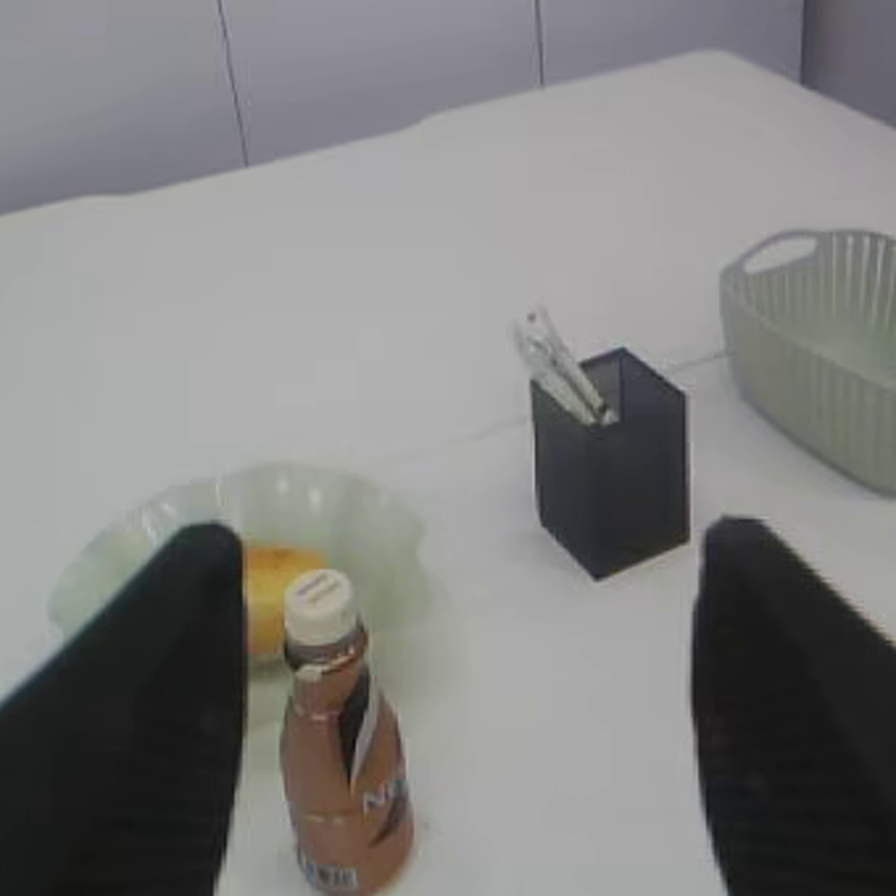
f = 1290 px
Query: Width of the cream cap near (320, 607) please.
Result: 3.0 cm.
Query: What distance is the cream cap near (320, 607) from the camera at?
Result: 54.3 cm.
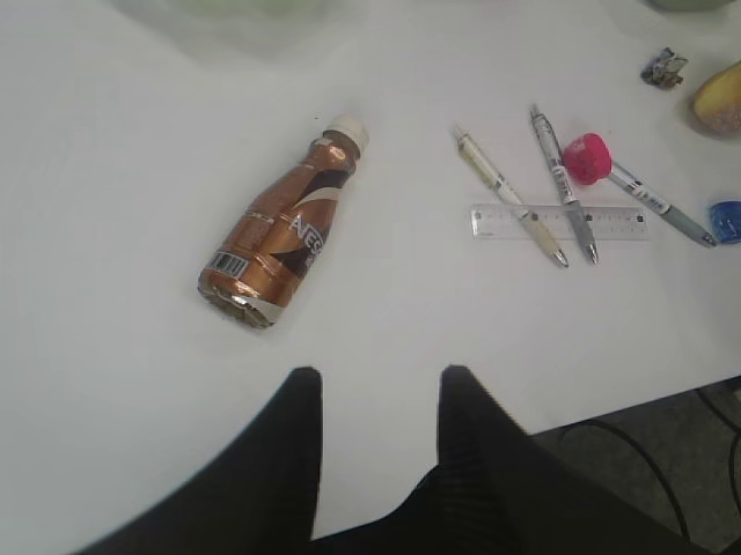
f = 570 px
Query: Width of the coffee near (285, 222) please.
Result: 5.4 cm.
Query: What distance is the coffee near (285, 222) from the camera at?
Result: 36.7 cm.
